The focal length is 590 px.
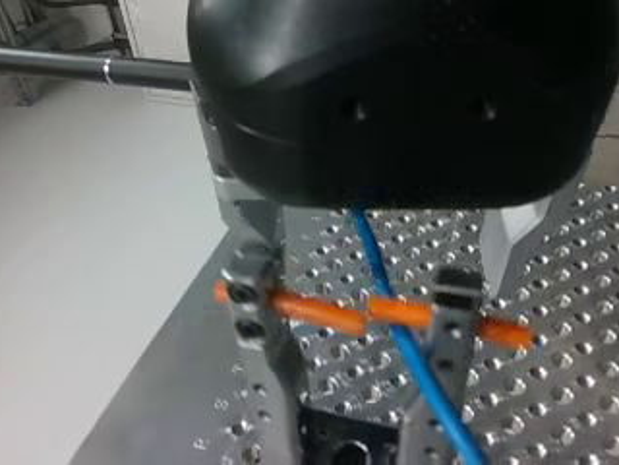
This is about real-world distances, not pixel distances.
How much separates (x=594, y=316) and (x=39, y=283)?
1.380 meters

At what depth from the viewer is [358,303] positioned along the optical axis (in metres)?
0.301

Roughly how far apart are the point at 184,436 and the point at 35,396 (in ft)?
3.519

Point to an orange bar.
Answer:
(312, 312)

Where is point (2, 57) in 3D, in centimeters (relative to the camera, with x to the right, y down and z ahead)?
(-34.0, -19.4, 68.1)

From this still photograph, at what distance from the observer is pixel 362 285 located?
1.017ft

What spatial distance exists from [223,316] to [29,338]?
115.5 cm

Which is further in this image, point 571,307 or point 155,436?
point 571,307

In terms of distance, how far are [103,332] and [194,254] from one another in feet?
0.916

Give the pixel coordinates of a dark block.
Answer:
[347, 448]

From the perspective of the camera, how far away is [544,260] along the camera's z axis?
32.2cm

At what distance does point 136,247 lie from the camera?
149.3 cm

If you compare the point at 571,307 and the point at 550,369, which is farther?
the point at 571,307

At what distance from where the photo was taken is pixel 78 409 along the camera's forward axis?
1.154 metres

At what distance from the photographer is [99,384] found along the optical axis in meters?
1.197

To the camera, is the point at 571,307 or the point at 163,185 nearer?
the point at 571,307

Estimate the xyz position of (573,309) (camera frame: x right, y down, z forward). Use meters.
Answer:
(0.133, 0.038, 0.288)

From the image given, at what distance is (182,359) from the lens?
0.939 ft

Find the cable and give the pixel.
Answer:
(409, 353)

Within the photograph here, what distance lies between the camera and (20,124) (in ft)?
6.534
